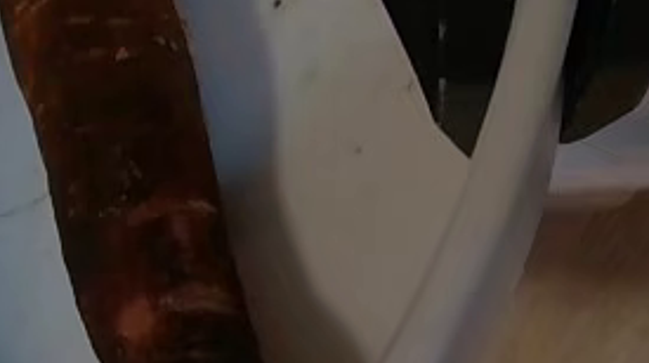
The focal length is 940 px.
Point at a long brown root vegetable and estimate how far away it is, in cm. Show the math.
Location: (149, 258)
Edge pixels: (57, 226), (216, 184)
Size in pixels = √((216 - 57)² + (226 - 184)²) = 164 px
Real size ≈ 2.2 cm
Depth = focal length · real size / size in pixels = 940 · 2.2 / 164 = 12.6 cm
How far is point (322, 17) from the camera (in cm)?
13.7
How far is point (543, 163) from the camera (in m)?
0.071
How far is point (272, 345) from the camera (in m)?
0.131
